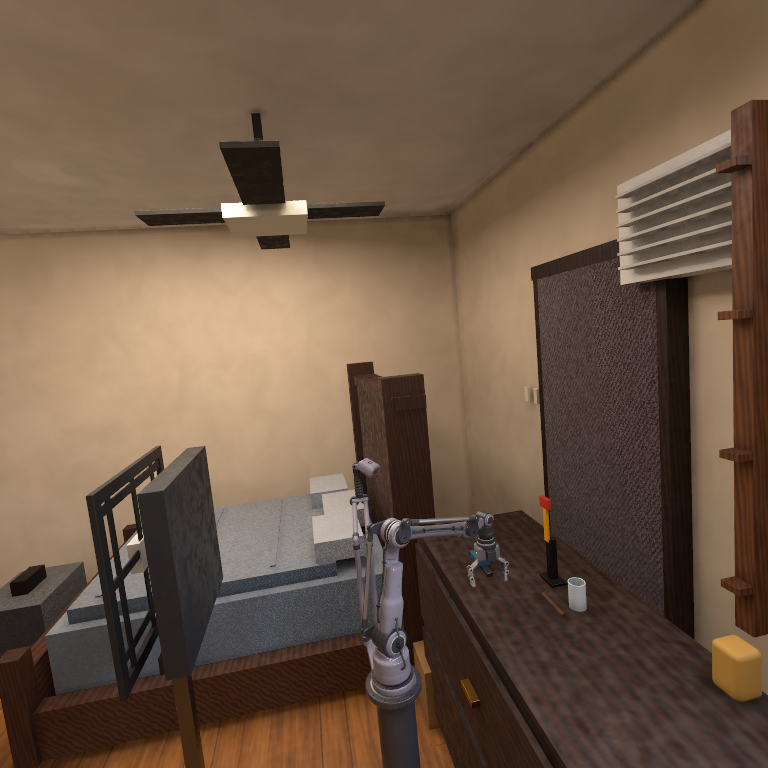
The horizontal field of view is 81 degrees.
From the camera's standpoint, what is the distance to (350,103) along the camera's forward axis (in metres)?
2.056

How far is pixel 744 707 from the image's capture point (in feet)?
3.596

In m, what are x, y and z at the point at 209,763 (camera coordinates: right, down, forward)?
(-0.826, 1.797, 2.123)

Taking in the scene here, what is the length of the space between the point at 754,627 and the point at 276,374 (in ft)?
11.490

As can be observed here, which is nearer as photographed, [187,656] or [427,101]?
[187,656]

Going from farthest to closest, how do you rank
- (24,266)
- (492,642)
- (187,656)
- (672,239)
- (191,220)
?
1. (24,266)
2. (191,220)
3. (672,239)
4. (492,642)
5. (187,656)

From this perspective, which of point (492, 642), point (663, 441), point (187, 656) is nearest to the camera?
point (187, 656)

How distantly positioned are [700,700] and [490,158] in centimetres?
285.7

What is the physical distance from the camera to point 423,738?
215.1 cm

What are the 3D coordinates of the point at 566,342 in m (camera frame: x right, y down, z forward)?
(0.990, -0.225, 2.431)

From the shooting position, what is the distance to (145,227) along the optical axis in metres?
3.714

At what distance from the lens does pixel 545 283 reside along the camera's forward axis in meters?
2.570

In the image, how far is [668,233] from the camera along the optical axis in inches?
63.23

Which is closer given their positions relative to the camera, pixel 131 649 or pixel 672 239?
pixel 131 649

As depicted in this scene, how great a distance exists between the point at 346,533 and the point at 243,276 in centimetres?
245.2

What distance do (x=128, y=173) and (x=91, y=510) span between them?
2.216 metres

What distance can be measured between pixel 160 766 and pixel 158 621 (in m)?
1.488

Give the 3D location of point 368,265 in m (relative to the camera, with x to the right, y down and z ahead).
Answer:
(-0.142, -1.084, 4.101)

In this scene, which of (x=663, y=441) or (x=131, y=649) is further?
(x=663, y=441)

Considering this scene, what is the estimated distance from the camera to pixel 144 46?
155.5 cm

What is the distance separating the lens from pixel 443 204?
3841 millimetres

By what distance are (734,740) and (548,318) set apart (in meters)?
1.968

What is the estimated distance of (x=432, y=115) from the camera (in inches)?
88.26
